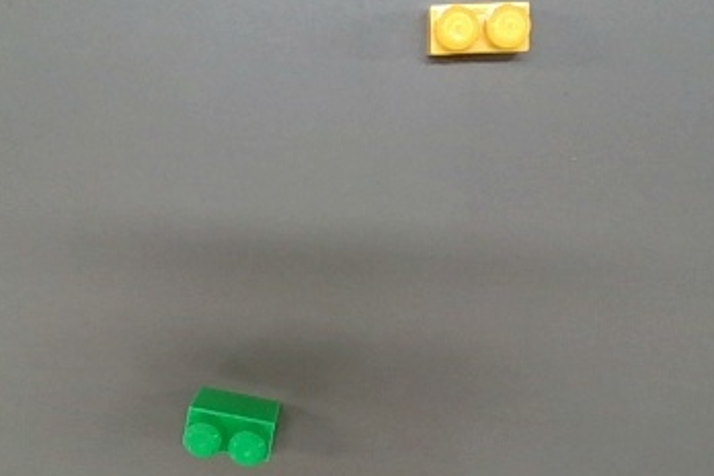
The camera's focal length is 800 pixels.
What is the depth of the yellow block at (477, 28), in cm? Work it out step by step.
True span: about 6.3 cm
Edge pixels: (429, 30), (531, 27)
Apparent span = sqrt((531 - 429)^2 + (30 - 27)^2) = 102 px
Depth = focal length * true span / apparent span = 800 * 6.3 / 102 = 49.4 cm
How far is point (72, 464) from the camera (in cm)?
61.4
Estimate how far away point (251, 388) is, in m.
0.59
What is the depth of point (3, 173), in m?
0.57
